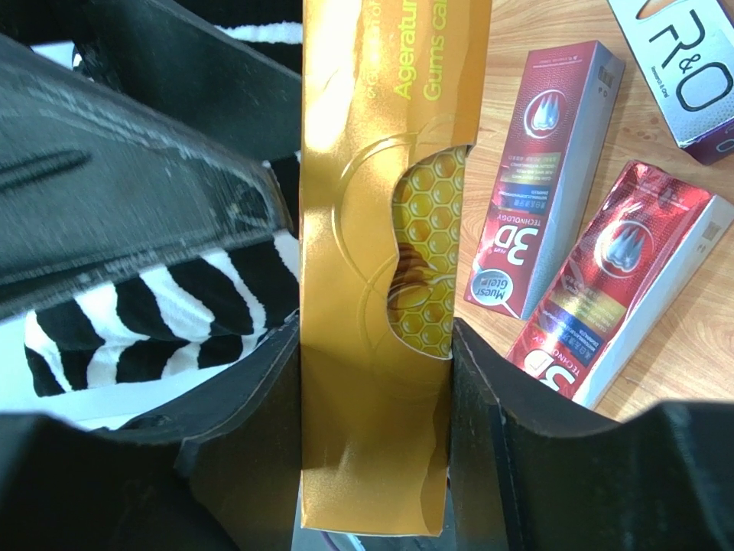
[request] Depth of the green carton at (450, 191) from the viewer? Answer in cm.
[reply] No green carton visible
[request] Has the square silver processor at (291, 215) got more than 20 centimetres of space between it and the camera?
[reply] Square silver processor not found
[request] Find the gold carton. Give the pixel, then the depth in cm.
[reply] (374, 288), 11.8 centimetres
[request] What's the distance between the surface at (542, 67) and the red carton at (541, 172)? Answer in cm.
[reply] 7.9
